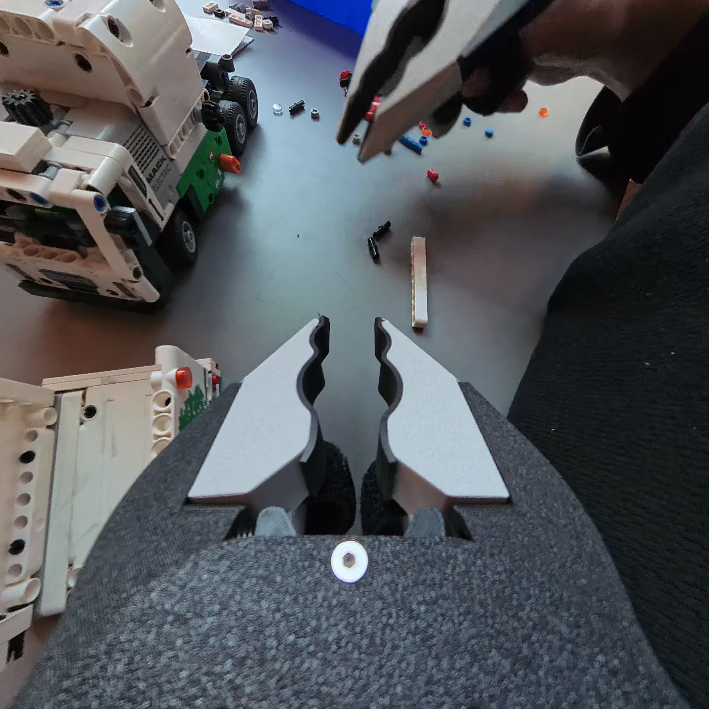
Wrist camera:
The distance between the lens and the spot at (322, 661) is 4.0 cm.
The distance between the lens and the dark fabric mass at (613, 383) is 12.6 cm.
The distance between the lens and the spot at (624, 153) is 24.3 cm.
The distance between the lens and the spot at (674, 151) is 15.1 cm.
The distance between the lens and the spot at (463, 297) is 20.0 cm.
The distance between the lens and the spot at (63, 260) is 13.4 cm.
